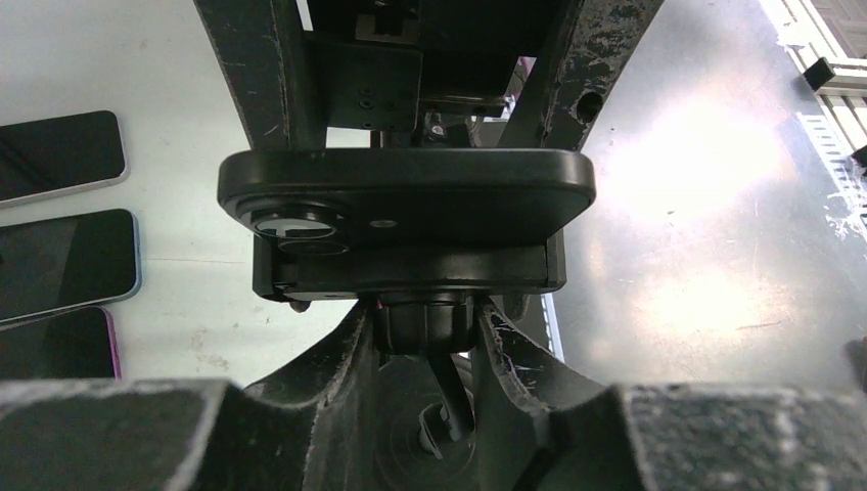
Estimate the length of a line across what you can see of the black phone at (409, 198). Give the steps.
Physical size ≈ 7.1 cm
Opposite edges: (222, 205), (594, 193)
Size in the image = sqrt((594 - 222)^2 + (205 - 193)^2) = 372 px
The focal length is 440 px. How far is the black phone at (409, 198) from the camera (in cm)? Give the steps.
Depth = focal length * physical size / size in the image = 440 * 7.1 / 372 = 8.4 cm
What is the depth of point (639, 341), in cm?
34.2
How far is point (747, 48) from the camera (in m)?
0.54
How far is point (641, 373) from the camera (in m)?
0.33
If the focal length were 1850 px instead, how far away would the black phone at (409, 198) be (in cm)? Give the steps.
Depth = focal length * physical size / size in the image = 1850 * 7.1 / 372 = 35.3 cm
